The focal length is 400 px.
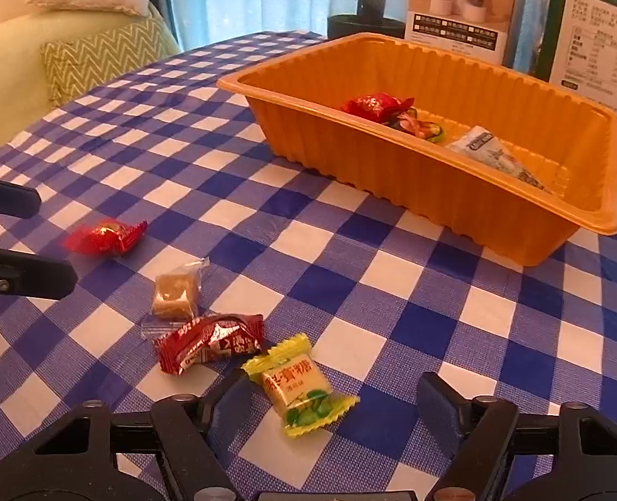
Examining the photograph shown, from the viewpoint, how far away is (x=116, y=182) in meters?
0.294

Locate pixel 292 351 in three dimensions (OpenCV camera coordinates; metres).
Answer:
(-0.007, 0.042, 0.168)

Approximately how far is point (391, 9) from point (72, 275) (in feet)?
1.868

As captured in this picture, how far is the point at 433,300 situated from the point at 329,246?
0.066 metres

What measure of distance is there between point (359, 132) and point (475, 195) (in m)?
0.075

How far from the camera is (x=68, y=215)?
0.262m

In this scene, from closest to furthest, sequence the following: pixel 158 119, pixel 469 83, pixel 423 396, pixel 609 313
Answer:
1. pixel 423 396
2. pixel 609 313
3. pixel 469 83
4. pixel 158 119

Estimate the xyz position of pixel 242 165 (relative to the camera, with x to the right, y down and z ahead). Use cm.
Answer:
(-5.0, -6.4, 30.3)

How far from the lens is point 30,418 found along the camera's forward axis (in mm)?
143

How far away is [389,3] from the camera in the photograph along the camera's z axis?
52.1cm

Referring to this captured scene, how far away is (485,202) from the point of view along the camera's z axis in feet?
0.673

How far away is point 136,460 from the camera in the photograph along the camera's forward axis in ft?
0.402

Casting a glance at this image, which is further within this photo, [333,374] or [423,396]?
[333,374]

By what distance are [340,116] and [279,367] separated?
141mm

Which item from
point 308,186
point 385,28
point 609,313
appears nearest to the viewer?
point 609,313

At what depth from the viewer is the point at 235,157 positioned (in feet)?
1.033

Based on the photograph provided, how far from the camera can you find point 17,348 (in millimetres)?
173

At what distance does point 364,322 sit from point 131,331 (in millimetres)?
114

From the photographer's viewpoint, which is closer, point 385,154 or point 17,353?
point 17,353

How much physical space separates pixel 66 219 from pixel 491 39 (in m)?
0.478

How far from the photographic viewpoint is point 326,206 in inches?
10.28

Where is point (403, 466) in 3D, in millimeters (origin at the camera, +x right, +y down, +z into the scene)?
(35, 81, 135)
